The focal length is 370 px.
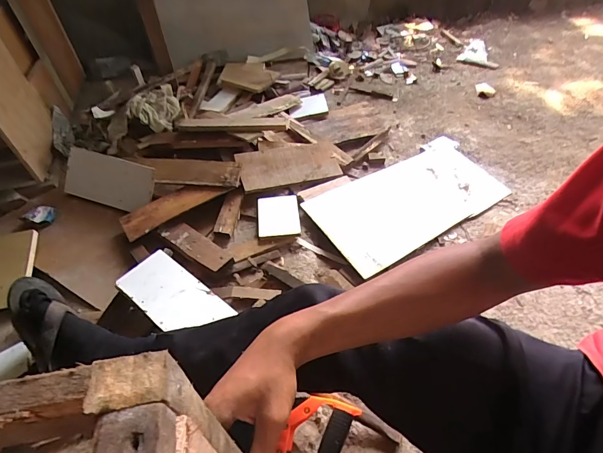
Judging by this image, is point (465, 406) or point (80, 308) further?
point (80, 308)

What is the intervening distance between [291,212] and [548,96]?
3.657ft

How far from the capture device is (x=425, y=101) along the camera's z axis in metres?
1.386

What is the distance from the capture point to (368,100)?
1389 millimetres

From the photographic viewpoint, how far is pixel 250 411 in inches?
12.29

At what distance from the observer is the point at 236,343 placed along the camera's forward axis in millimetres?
544

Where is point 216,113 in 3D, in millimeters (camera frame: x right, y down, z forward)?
(-287, -380, 1240)

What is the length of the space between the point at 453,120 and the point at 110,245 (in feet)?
3.774

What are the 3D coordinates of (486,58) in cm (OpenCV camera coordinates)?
(80.0, -72.4, 158.9)

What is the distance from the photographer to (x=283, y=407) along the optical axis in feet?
1.034

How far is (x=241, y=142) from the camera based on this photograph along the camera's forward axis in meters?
1.107

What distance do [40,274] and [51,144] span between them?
0.506 m

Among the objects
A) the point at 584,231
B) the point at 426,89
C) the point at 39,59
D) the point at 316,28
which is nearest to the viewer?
the point at 584,231

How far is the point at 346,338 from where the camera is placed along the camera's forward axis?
0.371 m

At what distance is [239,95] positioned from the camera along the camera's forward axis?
134.6 cm

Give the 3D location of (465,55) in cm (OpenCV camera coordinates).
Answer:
(71.5, -74.8, 161.1)

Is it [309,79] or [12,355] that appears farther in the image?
[309,79]

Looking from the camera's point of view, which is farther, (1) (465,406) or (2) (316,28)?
(2) (316,28)

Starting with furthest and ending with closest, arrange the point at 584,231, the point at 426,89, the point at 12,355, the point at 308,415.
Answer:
the point at 426,89 → the point at 12,355 → the point at 308,415 → the point at 584,231

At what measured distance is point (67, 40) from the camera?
1429 millimetres

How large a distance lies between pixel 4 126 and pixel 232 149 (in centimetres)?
59.5

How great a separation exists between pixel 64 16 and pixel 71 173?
731mm

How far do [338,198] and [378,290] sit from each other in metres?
0.641
